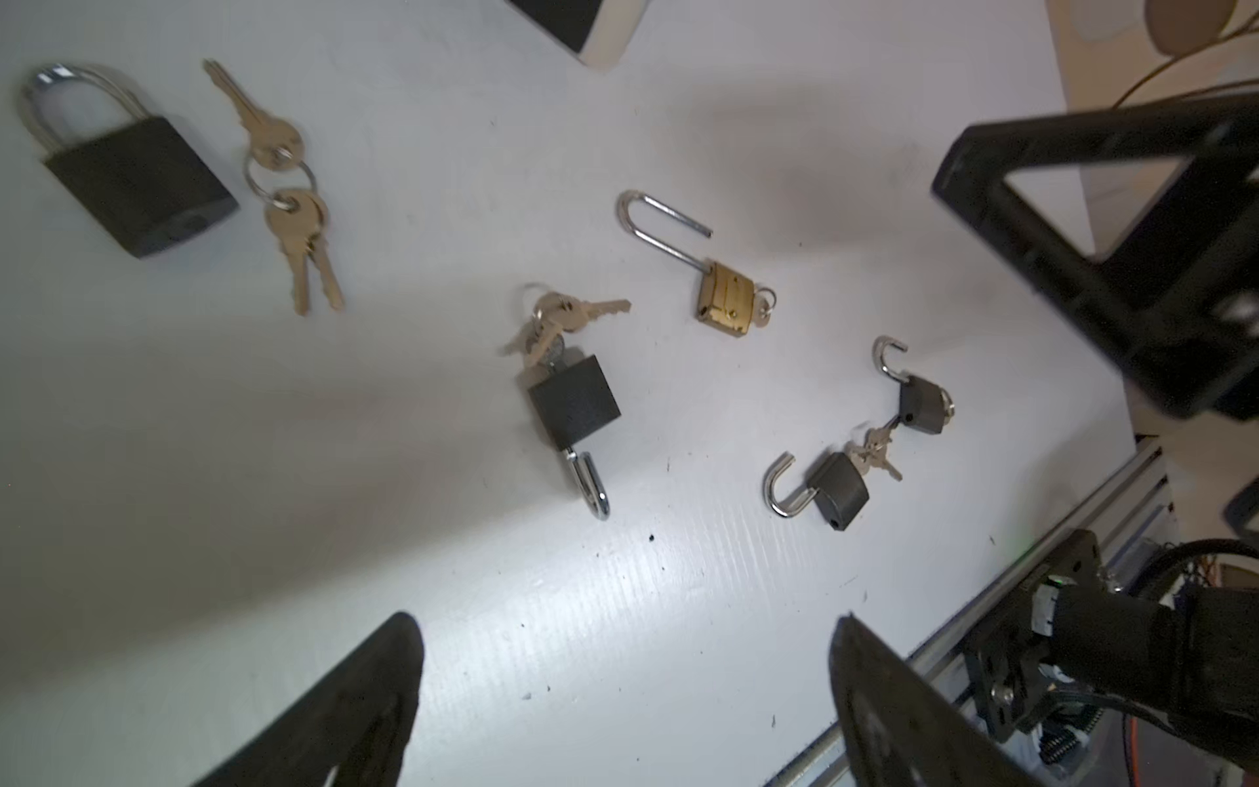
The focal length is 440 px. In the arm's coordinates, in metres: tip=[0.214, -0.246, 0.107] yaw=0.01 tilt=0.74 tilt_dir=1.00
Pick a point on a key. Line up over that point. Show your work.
Key: at (273, 135)
Spot straight below the gripper: (516, 556)
Gap right in the image ≈ -0.090 m
Gap up in the image ≈ 0.143 m
Image right, in the arm's axes = (cos(yaw), sin(yaw)) = (cos(0.01), sin(0.01)) = (1.000, 0.010)
Image up, in the arm's axes = (-sin(yaw), cos(yaw)) = (-0.010, 1.000)
Move = gap right * image right + gap up * image up = -0.090 * (1.000, 0.010) + 0.143 * (-0.010, 1.000) = (-0.091, 0.142) m
Goal = tip + move = (0.214, -0.246) + (-0.091, 0.142) = (0.123, -0.104) m
Distance to move = sqrt((-0.091)^2 + 0.142^2) = 0.169 m
Lined up before the move (within 0.02 m)? 0.169 >= 0.02, so no
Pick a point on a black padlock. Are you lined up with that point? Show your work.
Black padlock: at (133, 173)
Spot straight below the gripper: (516, 556)
Gap right in the image ≈ -0.119 m
Gap up in the image ≈ 0.117 m
Image right, in the arm's axes = (cos(yaw), sin(yaw)) = (cos(0.01), sin(0.01)) = (1.000, 0.010)
Image up, in the arm's axes = (-sin(yaw), cos(yaw)) = (-0.010, 1.000)
Move = gap right * image right + gap up * image up = -0.119 * (1.000, 0.010) + 0.117 * (-0.010, 1.000) = (-0.120, 0.116) m
Goal = tip + move = (0.214, -0.246) + (-0.120, 0.116) = (0.094, -0.130) m
Distance to move = sqrt((-0.120)^2 + 0.116^2) = 0.167 m
Lined up (within 0.02 m)? 0.167 >= 0.02, so no
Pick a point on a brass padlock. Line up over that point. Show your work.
Brass padlock: at (736, 304)
Spot straight below the gripper: (516, 556)
Gap right in the image ≈ 0.104 m
Gap up in the image ≈ 0.109 m
Image right, in the arm's axes = (cos(yaw), sin(yaw)) = (cos(0.01), sin(0.01)) = (1.000, 0.010)
Image up, in the arm's axes = (-sin(yaw), cos(yaw)) = (-0.010, 1.000)
Move = gap right * image right + gap up * image up = 0.104 * (1.000, 0.010) + 0.109 * (-0.010, 1.000) = (0.103, 0.110) m
Goal = tip + move = (0.214, -0.246) + (0.103, 0.110) = (0.317, -0.136) m
Distance to move = sqrt(0.103^2 + 0.110^2) = 0.151 m
Lined up before the move (within 0.02 m)? 0.151 >= 0.02, so no
